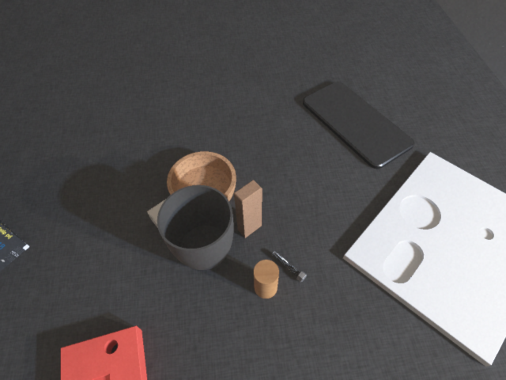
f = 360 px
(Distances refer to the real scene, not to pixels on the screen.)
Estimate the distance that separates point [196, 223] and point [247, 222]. about 6.1cm
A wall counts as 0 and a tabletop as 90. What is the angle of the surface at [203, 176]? about 90°
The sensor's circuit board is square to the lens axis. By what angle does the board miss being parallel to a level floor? about 34°
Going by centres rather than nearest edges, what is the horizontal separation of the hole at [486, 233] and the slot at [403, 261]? about 10.2cm
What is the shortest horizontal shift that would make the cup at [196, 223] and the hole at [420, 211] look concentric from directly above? about 24.5cm
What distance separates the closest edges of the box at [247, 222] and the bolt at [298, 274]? about 3.5cm
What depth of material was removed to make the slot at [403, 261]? about 0.5cm
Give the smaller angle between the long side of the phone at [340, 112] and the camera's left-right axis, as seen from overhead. about 56°
